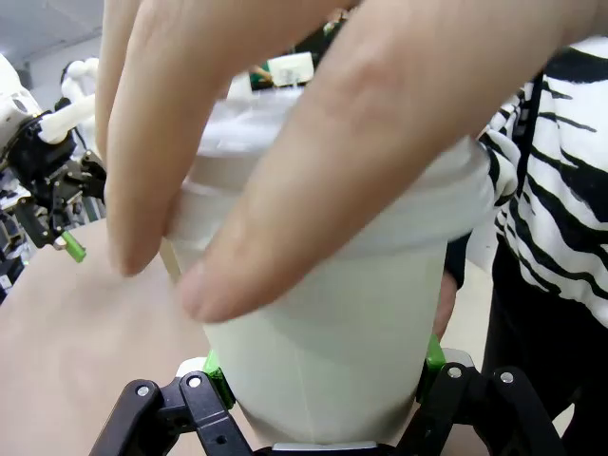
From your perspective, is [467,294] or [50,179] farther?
[467,294]

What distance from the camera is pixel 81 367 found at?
31.0 centimetres

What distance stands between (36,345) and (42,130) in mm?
277

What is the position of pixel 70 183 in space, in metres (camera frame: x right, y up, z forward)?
(-0.286, 0.064, 0.353)

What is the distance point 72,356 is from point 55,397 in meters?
0.064

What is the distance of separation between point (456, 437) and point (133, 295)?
16.19 inches

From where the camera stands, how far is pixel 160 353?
322 mm

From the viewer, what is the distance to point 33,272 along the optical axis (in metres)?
0.538

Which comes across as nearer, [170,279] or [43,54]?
[170,279]

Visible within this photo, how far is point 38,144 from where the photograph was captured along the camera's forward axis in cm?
29.4

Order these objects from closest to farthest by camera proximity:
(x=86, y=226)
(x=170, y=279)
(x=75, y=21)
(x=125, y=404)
(x=125, y=404), (x=170, y=279), (x=86, y=226), (x=75, y=21)

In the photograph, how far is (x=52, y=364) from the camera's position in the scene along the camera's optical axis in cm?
31.3

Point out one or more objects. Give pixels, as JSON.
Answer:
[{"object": "cup", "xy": [332, 332]}, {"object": "lid", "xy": [237, 180]}]

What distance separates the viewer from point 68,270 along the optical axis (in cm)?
52.2

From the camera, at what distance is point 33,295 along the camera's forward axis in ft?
1.506

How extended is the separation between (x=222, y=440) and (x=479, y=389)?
0.075 metres

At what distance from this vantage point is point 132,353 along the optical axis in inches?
12.77

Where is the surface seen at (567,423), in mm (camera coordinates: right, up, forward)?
(937, -666, 832)
